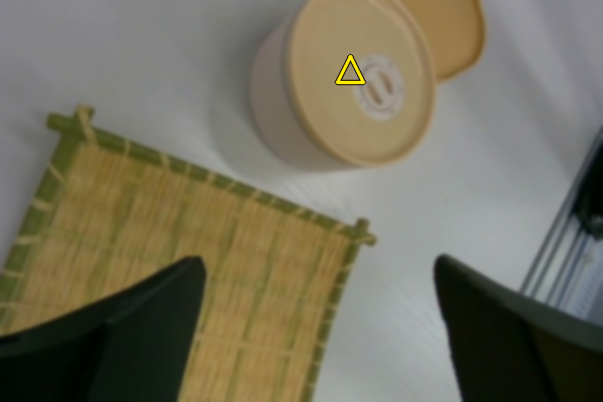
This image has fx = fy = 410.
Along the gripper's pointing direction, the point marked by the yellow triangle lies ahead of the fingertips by 148 millimeters.
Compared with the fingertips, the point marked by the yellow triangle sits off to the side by 20 millimeters to the right.
